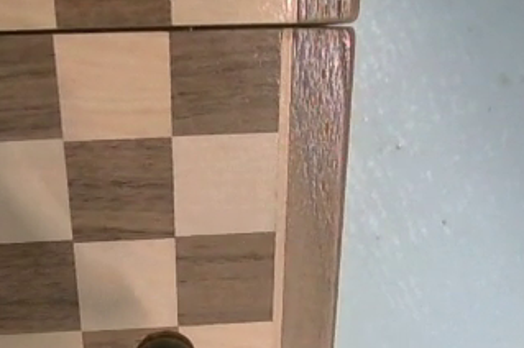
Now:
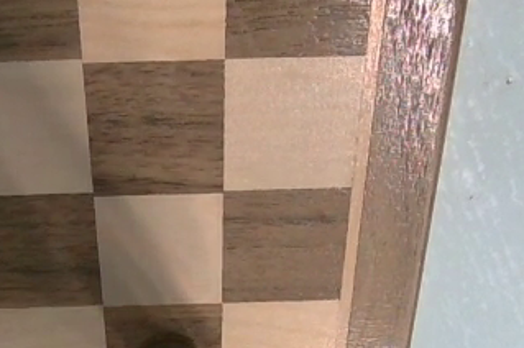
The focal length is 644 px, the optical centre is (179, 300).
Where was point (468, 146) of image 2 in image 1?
[372, 198]
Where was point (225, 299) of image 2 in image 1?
[181, 323]
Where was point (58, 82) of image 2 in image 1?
[44, 156]
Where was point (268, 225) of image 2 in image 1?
[212, 263]
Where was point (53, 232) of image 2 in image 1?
[41, 272]
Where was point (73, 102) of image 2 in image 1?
[56, 171]
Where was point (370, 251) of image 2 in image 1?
[294, 282]
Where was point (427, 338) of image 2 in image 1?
out of view
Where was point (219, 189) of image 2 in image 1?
[172, 235]
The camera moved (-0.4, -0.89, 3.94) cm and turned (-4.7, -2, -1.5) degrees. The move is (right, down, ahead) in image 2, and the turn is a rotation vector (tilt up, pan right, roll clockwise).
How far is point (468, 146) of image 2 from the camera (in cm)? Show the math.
Same point in image 1: (372, 198)
Lens distortion: small
Without the rotation = (372, 198) rotated by (4.7, 2, 1.5) degrees = (404, 147)
Disparity in x = 404 - 468 = -64 px
Pixels from centre = 404 - 179 = 225 px
Depth = (focal length × move right - pixels from centre × move ahead) / disparity = (644 × (-0.4) - 225 × 3.94) / (-64) = (-257.6 - 886.5) / (-64) = -1144.1 / (-64) = 17.9 cm
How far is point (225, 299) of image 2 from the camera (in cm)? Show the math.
Same point in image 1: (181, 323)
Lens distortion: small
Without the rotation = (181, 323) rotated by (4.7, 2, 1.5) degrees = (204, 270)
Disparity in y = 270 - 299 = -29 px
Pixels from centre = 270 - 300 = -30 px
Depth = (focal length × move down - pixels from centre × move ahead) / disparity = (644 × (-0.89) - (-30) × 3.94) / (-29) = (-573.16 - (-118.2)) / (-29) = -454.96 / (-29) = 15.7 cm
